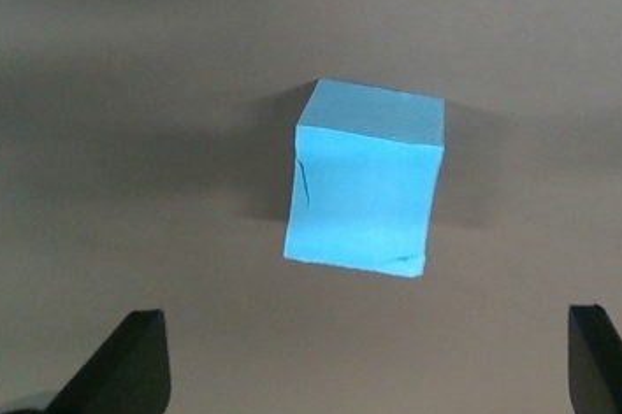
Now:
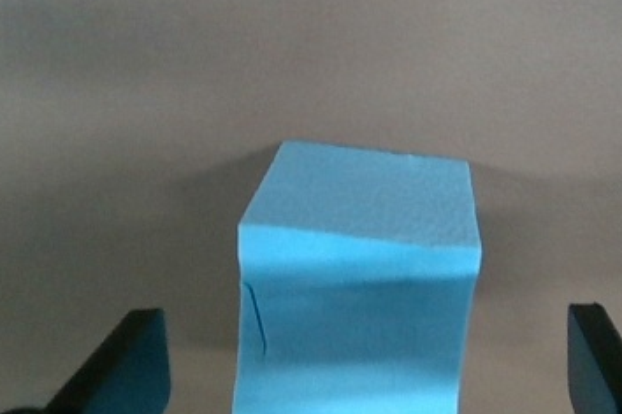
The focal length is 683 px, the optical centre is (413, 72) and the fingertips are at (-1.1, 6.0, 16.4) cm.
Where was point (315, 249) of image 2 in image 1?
[343, 143]
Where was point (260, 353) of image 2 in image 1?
[305, 205]
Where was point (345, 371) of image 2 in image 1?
[357, 212]
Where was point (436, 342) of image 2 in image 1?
[413, 204]
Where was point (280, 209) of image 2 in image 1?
[321, 118]
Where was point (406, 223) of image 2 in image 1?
[399, 131]
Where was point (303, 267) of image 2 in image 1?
[335, 153]
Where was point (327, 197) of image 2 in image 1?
[350, 113]
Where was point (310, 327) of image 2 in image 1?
[340, 188]
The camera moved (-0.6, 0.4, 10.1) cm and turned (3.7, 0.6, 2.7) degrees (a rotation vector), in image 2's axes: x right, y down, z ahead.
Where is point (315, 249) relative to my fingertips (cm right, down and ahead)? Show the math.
In image 1: (343, 143)
Lens distortion: small
Without the rotation = (343, 143) rotated by (-3.7, -0.6, -2.7) degrees = (340, 191)
Shift in y = 191 - 249 = -58 px
Pixels from centre = 191 - 72 = 119 px
Depth = (focal length × move down - pixels from centre × move ahead) / shift = (683 × 0.4 - 119 × 10.1) / (-58) = (273.2 - 1201.9) / (-58) = -928.7 / (-58) = 16.0 cm
Right of the camera = (x - centre x) × depth / focal length = (315 - 413) × 16.0 / 683 = -2.3 cm
Down from the camera = (y - centre y) × depth / focal length = (249 - 72) × 16.0 / 683 = 4.1 cm
Offset = (right, down, depth) - fingertips = (-2.3, 4.1, 16.0) - (-1.1, 6.0, 16.4) = (-1.2, -1.9, -0.4) cm
Between the fingers? no
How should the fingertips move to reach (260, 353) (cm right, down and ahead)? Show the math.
In image 1: (305, 205)
Lens distortion: small
Without the rotation = (305, 205) rotated by (-3.7, -0.6, -2.7) degrees = (304, 257)
Shift in y = 257 - 353 = -96 px
Pixels from centre = 257 - 72 = 185 px
Depth = (focal length × move down - pixels from centre × move ahead) / shift = (683 × 0.4 - 185 × 10.1) / (-96) = (273.2 - 1868.5) / (-96) = -1595.3 / (-96) = 16.6 cm
Right of the camera = (x - centre x) × depth / focal length = (260 - 413) × 16.6 / 683 = -3.7 cm
Down from the camera = (y - centre y) × depth / focal length = (353 - 72) × 16.6 / 683 = 6.8 cm
Offset = (right, down, depth) - fingertips = (-3.7, 6.8, 16.6) - (-1.1, 6.0, 16.4) = (-2.6, 0.8, 0.2) cm
Between the fingers? maybe
